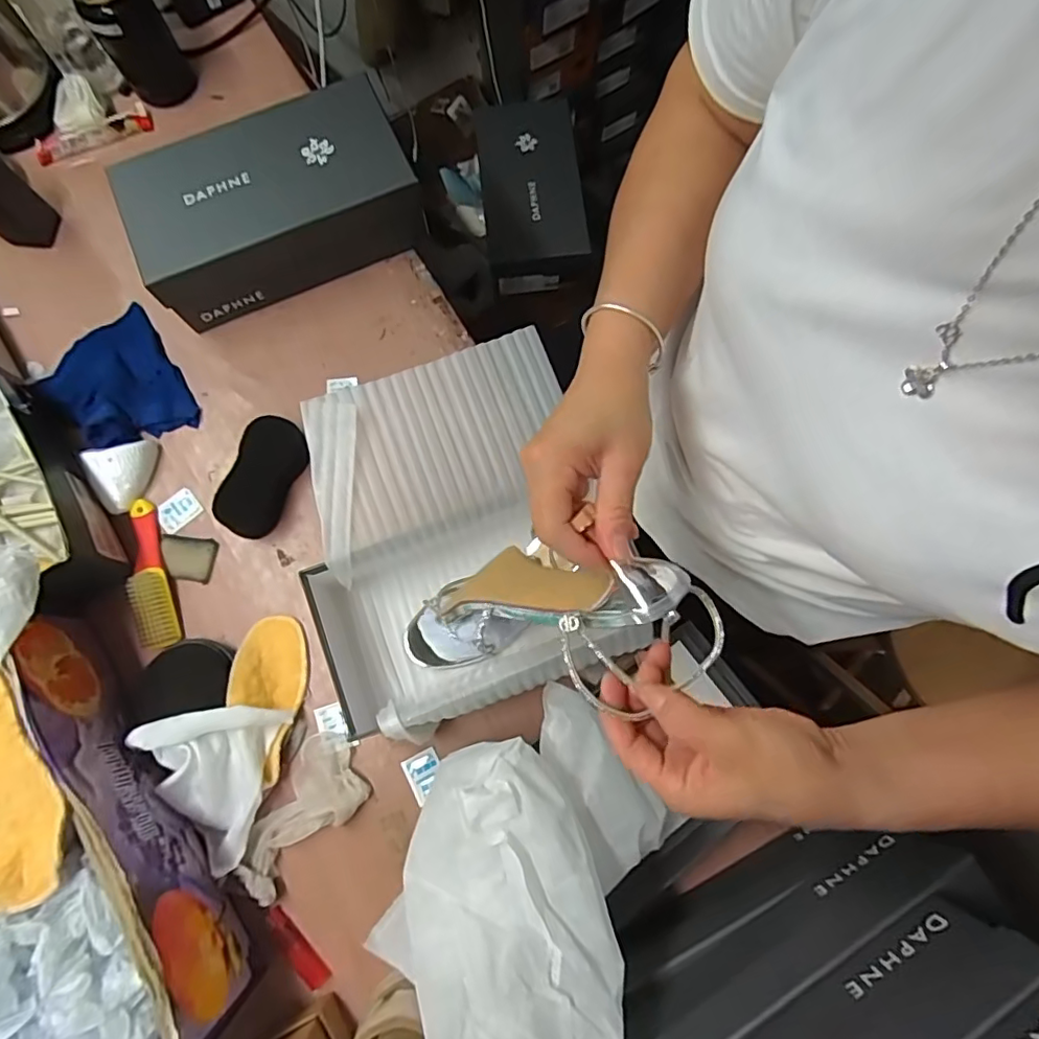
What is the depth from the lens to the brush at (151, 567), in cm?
60.6
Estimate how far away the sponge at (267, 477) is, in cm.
62.6
